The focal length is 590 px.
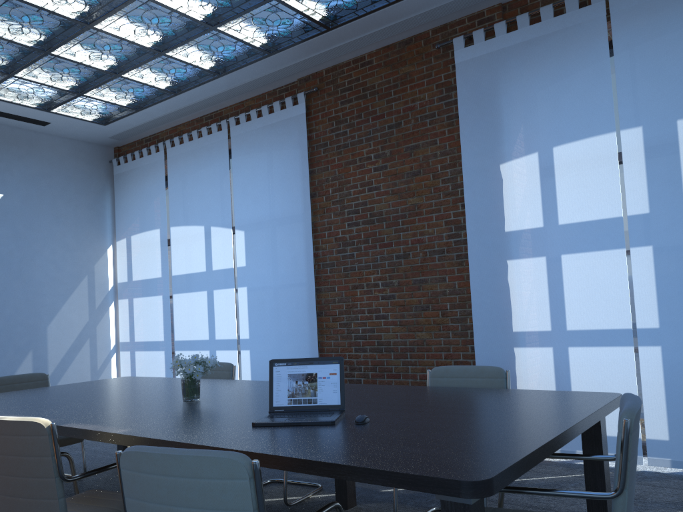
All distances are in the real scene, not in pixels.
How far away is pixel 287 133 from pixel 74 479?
4838mm

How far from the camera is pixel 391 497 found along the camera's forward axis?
13.6 ft

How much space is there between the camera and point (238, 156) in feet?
23.6

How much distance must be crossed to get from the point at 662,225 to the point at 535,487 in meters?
2.15

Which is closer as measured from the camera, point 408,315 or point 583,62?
point 583,62

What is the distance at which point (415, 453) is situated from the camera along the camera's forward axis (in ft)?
6.73

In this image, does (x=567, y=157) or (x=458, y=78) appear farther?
(x=458, y=78)

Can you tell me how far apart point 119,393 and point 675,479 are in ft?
13.3

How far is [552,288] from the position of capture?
16.1ft

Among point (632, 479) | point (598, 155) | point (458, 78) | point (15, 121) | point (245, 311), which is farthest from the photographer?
point (15, 121)

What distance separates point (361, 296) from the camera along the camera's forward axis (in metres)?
6.16

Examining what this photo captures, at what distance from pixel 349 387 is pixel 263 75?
4.08m

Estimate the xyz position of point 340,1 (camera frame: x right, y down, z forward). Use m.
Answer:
(-0.01, -2.42, 5.15)

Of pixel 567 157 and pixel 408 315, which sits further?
pixel 408 315

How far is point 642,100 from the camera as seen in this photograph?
451 cm

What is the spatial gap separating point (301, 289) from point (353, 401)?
3339 mm

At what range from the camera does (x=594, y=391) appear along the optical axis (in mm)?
4695

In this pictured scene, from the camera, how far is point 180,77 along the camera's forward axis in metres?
6.54

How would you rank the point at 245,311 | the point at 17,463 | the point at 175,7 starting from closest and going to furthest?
the point at 17,463
the point at 175,7
the point at 245,311

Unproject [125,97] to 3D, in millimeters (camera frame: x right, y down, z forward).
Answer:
(-2572, -2171, 7024)

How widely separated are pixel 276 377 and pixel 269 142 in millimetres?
4430

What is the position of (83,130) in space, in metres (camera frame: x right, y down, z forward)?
(-3.53, -2.04, 8.09)

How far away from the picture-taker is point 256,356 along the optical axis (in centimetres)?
697
